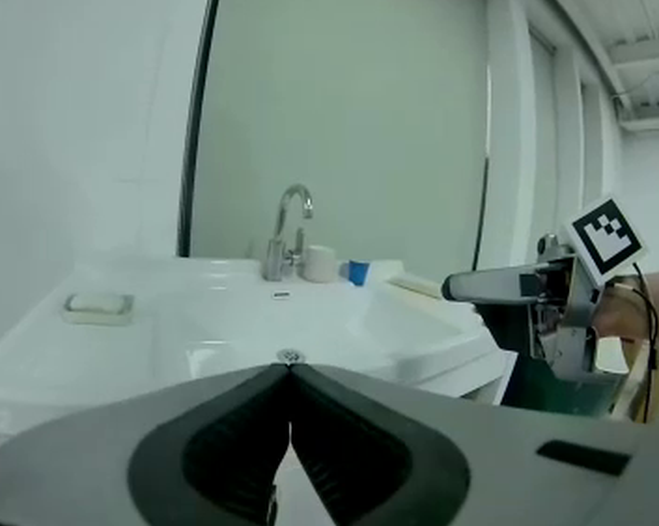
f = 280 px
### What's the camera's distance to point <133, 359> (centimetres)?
Point <133, 359> sits about 31.0 centimetres away.

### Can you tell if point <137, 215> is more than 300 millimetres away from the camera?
Yes

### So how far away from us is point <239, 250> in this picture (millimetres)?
The camera is 870 millimetres from point <239, 250>.

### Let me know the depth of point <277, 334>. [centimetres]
About 60.4 centimetres.

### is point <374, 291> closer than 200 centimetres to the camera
Yes

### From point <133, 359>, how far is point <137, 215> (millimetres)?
433 millimetres or so.

